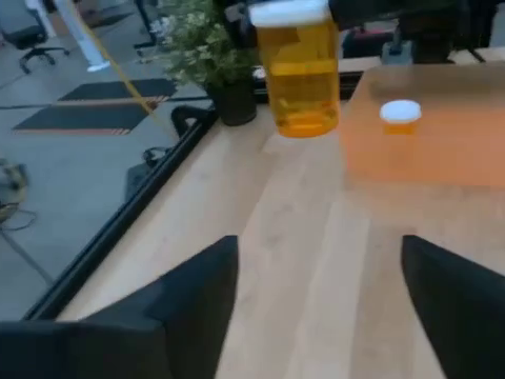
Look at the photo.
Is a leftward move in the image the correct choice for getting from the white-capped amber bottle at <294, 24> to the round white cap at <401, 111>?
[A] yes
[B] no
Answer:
B
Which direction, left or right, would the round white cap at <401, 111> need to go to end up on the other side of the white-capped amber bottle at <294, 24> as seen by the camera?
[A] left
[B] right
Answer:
A
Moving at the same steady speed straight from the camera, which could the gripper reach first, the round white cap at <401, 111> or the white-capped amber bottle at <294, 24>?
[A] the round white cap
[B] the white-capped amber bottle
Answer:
B
